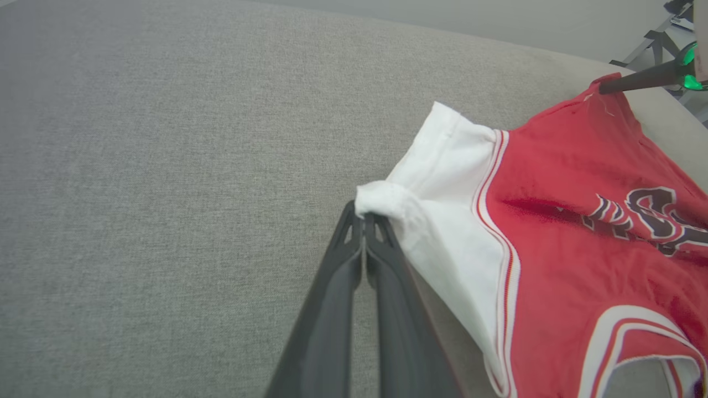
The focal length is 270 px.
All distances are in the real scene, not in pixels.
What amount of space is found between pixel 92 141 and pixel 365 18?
1.009 ft

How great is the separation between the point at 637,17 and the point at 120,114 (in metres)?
0.92

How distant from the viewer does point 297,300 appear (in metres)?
0.15

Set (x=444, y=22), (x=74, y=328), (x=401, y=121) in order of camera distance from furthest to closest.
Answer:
(x=444, y=22)
(x=401, y=121)
(x=74, y=328)

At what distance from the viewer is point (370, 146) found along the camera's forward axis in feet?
0.69

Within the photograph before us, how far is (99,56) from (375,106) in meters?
0.23

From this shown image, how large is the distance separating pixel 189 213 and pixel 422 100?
211 millimetres

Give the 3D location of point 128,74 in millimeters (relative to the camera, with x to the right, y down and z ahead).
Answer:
(-174, -90, 202)

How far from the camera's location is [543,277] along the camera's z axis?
0.605 feet

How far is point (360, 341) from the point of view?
0.471 ft

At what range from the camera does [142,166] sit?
16.5cm

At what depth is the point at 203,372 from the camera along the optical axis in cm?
12.5

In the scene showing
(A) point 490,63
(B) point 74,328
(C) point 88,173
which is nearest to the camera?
(B) point 74,328

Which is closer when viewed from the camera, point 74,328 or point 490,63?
point 74,328

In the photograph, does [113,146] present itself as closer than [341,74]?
Yes

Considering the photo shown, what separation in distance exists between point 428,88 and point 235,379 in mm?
271

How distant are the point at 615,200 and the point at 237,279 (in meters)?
0.31

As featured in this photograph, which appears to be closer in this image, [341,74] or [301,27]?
[341,74]

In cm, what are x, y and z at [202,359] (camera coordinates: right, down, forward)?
(-7.3, 8.2, 12.7)

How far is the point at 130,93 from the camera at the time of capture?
19.2 centimetres

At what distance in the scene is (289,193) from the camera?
0.578 ft

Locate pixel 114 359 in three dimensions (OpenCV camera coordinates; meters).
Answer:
(-0.112, 0.079, 0.119)

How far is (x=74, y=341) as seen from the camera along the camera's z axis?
11.8cm
